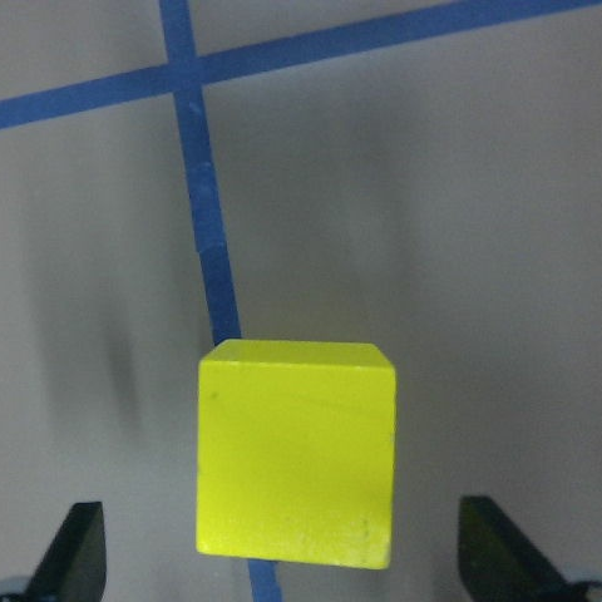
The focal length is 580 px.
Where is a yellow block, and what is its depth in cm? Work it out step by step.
Location: (297, 417)
Endpoints: (198, 450), (393, 456)
Span in the image = sqrt((393 - 198)^2 + (456 - 450)^2) = 195 px
Actual span ≈ 4.8 cm
Depth = focal length * actual span / span in the image = 580 * 4.8 / 195 = 14.3 cm
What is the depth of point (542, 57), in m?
0.181
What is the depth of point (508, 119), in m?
0.183
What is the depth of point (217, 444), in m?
0.146
